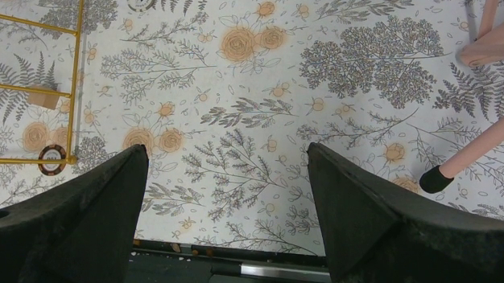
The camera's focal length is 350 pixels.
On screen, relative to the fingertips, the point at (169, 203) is lower.
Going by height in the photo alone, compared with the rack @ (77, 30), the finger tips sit lower.
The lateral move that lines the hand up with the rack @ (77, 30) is 8 in left.
